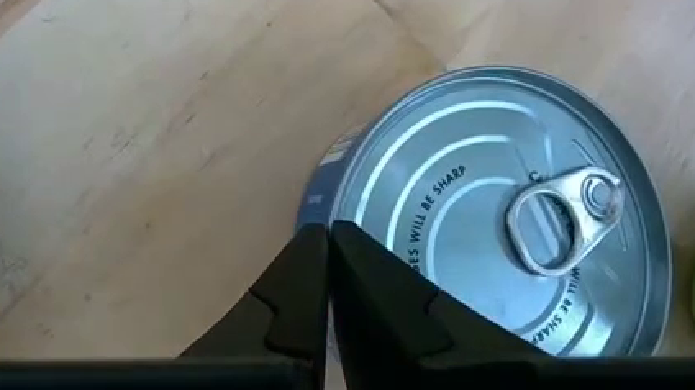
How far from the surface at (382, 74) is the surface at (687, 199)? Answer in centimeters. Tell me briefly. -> approx 11.0 cm
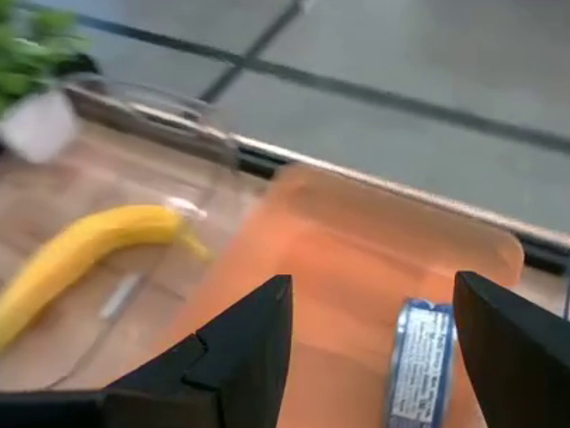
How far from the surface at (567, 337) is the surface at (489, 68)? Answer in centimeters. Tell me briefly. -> approx 203.7 cm
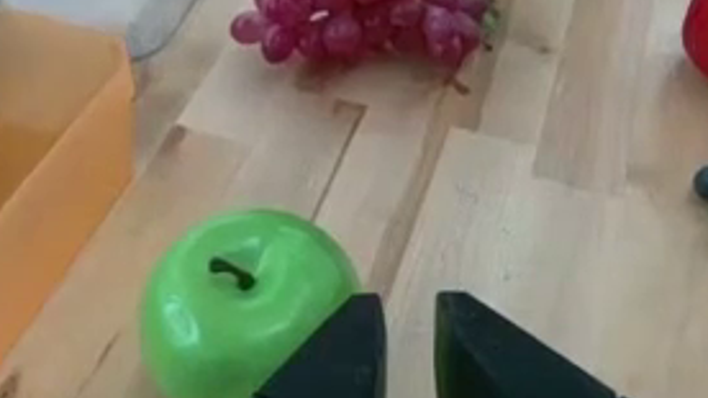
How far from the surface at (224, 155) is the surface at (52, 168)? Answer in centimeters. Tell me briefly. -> approx 10.3 cm
